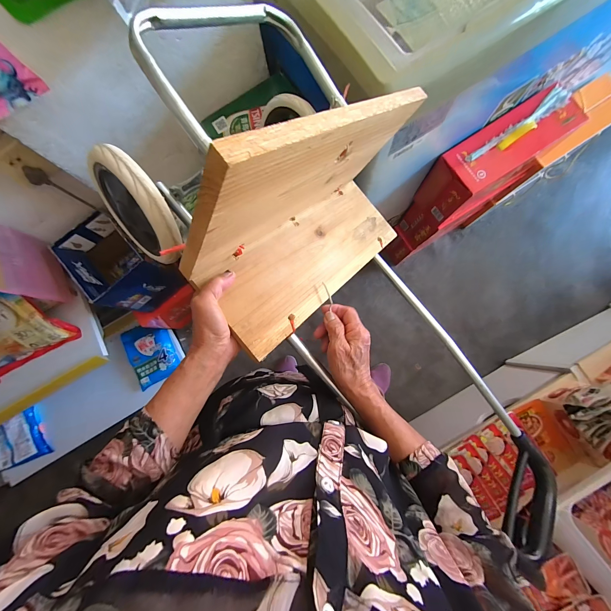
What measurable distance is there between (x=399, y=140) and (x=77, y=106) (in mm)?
552

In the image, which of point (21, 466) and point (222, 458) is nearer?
point (222, 458)

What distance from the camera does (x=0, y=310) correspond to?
687 mm

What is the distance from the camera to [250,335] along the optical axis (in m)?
0.331

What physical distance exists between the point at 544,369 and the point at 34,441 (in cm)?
198.2

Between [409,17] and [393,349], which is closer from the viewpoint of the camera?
[409,17]

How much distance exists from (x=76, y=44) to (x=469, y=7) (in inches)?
22.58

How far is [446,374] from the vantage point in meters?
1.115

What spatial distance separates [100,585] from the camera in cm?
14.2

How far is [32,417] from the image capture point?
117.1cm

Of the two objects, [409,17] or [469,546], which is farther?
[409,17]

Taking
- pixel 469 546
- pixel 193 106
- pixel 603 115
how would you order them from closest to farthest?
1. pixel 469 546
2. pixel 193 106
3. pixel 603 115

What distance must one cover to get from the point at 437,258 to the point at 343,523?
1.234 meters

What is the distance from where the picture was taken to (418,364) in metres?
1.157

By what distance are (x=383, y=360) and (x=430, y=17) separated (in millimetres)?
1043

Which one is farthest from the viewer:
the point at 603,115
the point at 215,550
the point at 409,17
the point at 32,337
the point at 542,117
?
the point at 603,115

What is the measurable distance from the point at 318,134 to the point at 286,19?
260 mm

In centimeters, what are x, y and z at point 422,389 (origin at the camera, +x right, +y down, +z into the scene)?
(49.9, 36.0, 116.9)

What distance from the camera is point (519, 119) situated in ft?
2.136

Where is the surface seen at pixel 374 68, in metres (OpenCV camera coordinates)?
(0.098, -0.335, 0.387)

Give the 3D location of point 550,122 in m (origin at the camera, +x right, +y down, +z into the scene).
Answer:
(0.569, -0.425, 0.635)

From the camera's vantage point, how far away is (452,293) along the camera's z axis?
3.914 feet

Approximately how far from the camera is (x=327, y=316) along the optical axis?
1.242 feet
